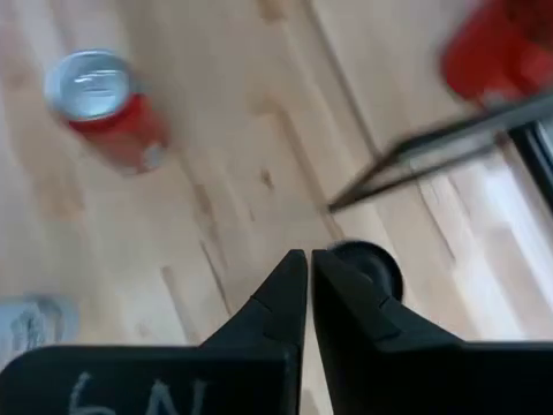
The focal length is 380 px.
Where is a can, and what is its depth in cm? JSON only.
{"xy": [95, 97], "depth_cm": 24.9}
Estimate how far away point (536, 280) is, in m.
0.388
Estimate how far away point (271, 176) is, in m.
0.380
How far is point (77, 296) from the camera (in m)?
0.338
